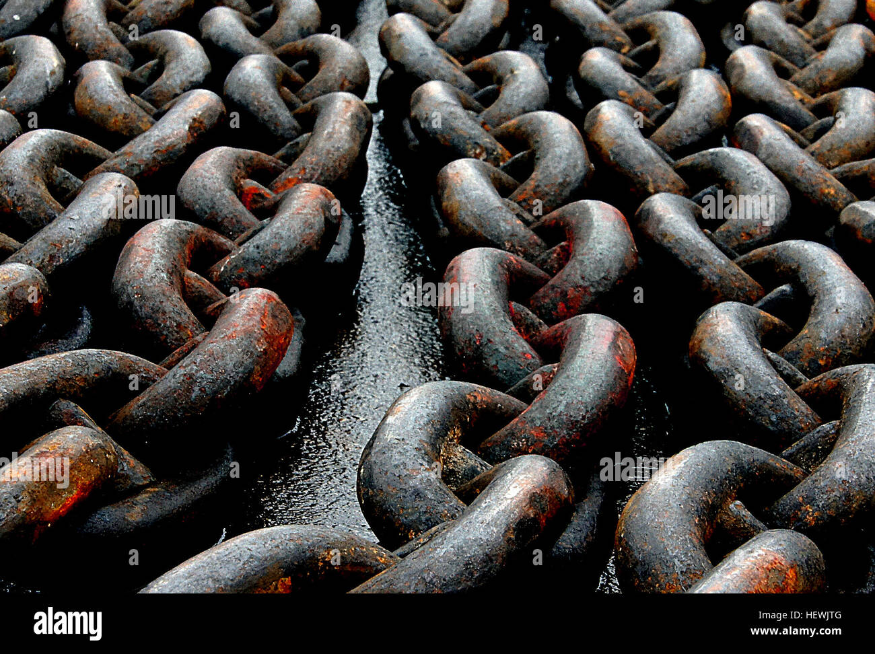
Q1. I want to know how far pixel (400, 451) is from the camera. Measure in m. Just the number.
A1. 1.128

Q2. The corroded steel link at pixel (280, 563) or pixel (250, 332): which one is farther away from the camera?
A2. pixel (250, 332)

Q3. How far from the corroded steel link at pixel (280, 563) is pixel (250, 332) in m? Just the number.
A3. 0.292

Q4. Length of the straight line joining pixel (823, 509) and pixel (400, 451) in m? Just the number.
A4. 0.368

Q5. does pixel (127, 504) sit further than 2 meters away from the lens
True or false?
A5. false

Q6. how far away is pixel (823, 509) from the camera in this shot
Measure in m. Just the number.
A6. 1.114

